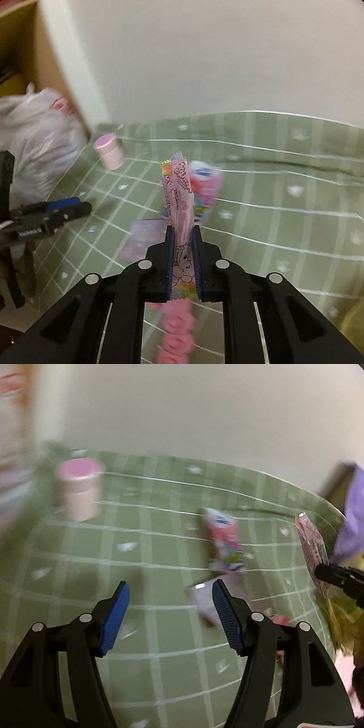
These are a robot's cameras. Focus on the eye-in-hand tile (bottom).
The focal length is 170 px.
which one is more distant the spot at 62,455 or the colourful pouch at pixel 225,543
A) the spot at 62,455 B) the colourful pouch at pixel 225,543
B) the colourful pouch at pixel 225,543
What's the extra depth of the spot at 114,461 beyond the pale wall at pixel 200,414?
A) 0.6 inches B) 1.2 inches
B) 1.2 inches
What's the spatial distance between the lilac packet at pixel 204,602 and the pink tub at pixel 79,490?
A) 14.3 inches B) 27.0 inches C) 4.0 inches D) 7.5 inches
D) 7.5 inches
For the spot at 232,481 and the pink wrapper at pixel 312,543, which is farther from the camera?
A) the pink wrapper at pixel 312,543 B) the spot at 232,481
B) the spot at 232,481
